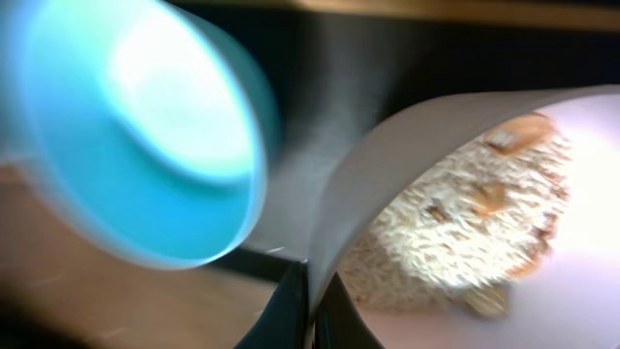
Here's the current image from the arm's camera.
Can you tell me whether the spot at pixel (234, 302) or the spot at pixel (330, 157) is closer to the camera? Of the spot at pixel (234, 302) and the spot at pixel (330, 157), the lower depth value goes to the spot at pixel (330, 157).
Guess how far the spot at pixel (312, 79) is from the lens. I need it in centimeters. The spot at pixel (312, 79) appears at a camera distance of 15.0cm.
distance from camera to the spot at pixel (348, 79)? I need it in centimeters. From the lens, the spot at pixel (348, 79) is about 14.5cm away.
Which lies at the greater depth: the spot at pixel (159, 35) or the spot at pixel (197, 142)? Measured from the camera, the farther of the spot at pixel (159, 35) and the spot at pixel (197, 142) is the spot at pixel (197, 142).
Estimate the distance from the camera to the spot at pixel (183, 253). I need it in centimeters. In this image, the depth of the spot at pixel (183, 253) is roughly 16.0cm.
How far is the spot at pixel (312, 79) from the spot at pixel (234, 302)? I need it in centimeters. In the real scene, the spot at pixel (312, 79) and the spot at pixel (234, 302) are separated by 17.6cm, point to point.
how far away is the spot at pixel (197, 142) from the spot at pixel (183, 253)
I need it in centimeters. The estimated distance from the spot at pixel (197, 142) to the spot at pixel (183, 253) is 6.3cm.
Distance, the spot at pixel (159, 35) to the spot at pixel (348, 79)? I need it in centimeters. Between the spot at pixel (159, 35) and the spot at pixel (348, 79), the distance is 9.5cm.
